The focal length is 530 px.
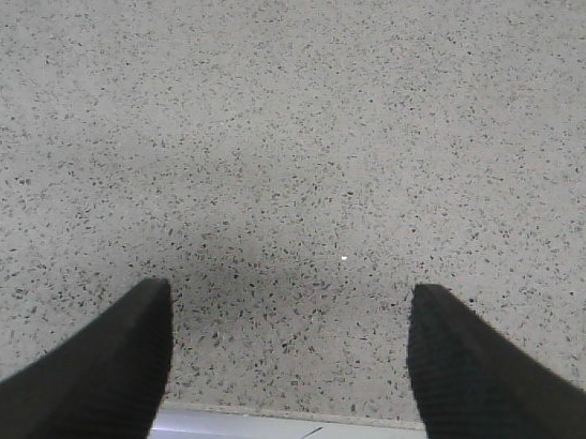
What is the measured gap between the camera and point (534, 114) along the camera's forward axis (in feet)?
1.208

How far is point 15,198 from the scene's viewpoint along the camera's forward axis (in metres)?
0.316

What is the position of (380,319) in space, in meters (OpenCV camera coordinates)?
(0.049, 0.056, 0.301)

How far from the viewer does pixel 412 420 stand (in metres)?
0.283

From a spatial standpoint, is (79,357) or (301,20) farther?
(301,20)

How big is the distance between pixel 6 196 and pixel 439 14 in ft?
1.081

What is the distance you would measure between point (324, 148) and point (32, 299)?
19.3 cm

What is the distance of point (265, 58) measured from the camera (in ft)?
1.223

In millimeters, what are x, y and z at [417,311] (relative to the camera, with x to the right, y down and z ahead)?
(26, 19, 113)

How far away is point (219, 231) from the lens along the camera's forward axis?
0.316 metres

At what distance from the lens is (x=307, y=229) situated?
0.321m

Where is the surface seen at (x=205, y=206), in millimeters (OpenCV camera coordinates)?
(-54, -8, 322)

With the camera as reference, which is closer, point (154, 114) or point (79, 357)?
point (79, 357)

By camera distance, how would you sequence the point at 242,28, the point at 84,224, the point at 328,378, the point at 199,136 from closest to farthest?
the point at 328,378
the point at 84,224
the point at 199,136
the point at 242,28

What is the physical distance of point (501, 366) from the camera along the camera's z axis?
0.082 metres

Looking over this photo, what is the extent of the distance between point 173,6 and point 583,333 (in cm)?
34.7

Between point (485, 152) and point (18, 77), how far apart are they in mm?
316

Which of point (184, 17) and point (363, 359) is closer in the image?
point (363, 359)

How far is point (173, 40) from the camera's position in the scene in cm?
37.4

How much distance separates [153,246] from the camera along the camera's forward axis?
31.0cm

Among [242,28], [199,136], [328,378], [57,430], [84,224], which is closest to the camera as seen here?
[57,430]

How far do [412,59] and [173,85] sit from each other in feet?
0.569
